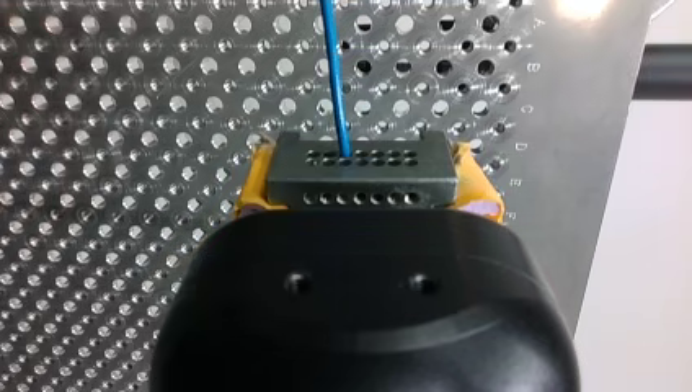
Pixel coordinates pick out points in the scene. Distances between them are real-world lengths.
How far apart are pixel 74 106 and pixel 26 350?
0.661ft

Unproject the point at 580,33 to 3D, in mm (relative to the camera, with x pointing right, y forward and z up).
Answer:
(111, 231, 79)

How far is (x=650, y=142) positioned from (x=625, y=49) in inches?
3.14

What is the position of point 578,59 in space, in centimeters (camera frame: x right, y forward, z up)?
(11.2, 23.6, 6.8)

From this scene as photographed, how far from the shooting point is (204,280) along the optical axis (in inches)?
2.90

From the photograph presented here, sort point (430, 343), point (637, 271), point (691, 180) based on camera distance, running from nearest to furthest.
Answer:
point (430, 343)
point (691, 180)
point (637, 271)

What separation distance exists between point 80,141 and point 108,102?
32 millimetres

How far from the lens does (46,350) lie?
0.357 m

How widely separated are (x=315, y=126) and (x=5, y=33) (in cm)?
17.1

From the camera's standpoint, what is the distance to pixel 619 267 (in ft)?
1.075

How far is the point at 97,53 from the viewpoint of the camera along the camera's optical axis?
0.258 meters

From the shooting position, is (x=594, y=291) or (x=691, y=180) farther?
(x=594, y=291)

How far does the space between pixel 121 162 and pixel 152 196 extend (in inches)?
1.02

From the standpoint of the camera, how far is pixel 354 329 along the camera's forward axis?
63 mm

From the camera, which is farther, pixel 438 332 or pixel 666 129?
pixel 666 129

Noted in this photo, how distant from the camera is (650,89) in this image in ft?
0.872

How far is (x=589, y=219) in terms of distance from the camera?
0.271 metres

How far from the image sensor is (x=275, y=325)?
0.211ft

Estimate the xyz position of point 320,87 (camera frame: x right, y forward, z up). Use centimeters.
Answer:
(-1.3, 25.4, 5.9)

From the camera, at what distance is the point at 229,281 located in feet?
0.234

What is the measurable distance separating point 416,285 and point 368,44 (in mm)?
193

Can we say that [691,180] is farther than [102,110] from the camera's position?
Yes

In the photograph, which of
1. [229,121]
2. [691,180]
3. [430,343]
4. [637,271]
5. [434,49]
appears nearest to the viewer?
[430,343]
